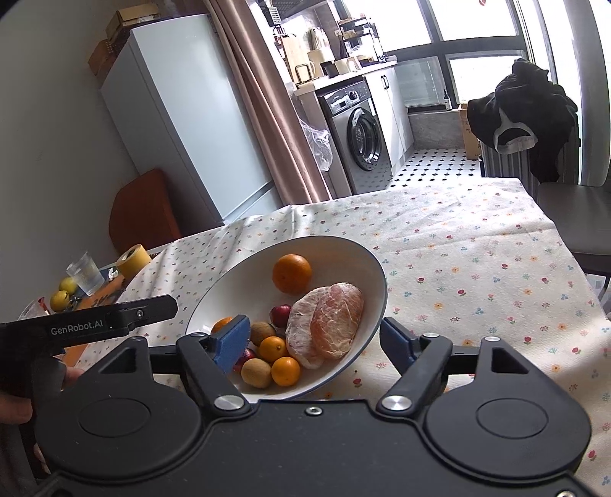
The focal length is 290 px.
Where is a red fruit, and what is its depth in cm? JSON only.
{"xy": [278, 314], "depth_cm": 26.4}
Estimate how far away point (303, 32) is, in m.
1.984
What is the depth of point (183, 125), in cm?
88.3
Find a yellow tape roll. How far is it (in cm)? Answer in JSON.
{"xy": [134, 259], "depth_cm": 52.7}
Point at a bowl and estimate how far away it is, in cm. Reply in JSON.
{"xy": [247, 290], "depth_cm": 32.7}
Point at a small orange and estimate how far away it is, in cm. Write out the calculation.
Location: (291, 273)
Edges: (286, 293), (296, 254)
Apparent span = √((296 - 286)² + (293 - 254)²) = 40 px
True span ≈ 4.4 cm
Depth = focal length · true span / apparent span = 290 · 4.4 / 40 = 31.9 cm
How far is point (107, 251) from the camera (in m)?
1.141
